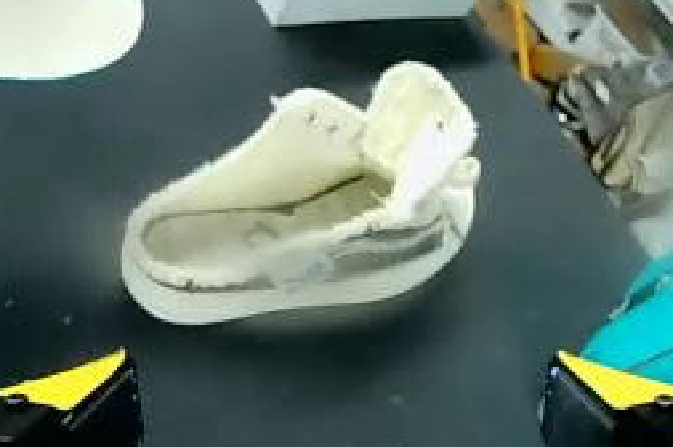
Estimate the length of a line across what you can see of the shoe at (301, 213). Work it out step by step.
Physical size: about 13.6 cm
Endpoints: (274, 101), (324, 305)
Size in the image = sqrt((324 - 274)^2 + (305 - 101)^2) = 210 px
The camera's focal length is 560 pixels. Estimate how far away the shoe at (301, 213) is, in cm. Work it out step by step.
Depth = focal length * physical size / size in the image = 560 * 13.6 / 210 = 36.3 cm
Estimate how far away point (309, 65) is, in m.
0.505
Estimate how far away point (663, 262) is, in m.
0.518
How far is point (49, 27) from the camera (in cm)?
20.8
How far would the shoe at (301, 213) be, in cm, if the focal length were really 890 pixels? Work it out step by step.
Depth = focal length * physical size / size in the image = 890 * 13.6 / 210 = 57.6 cm
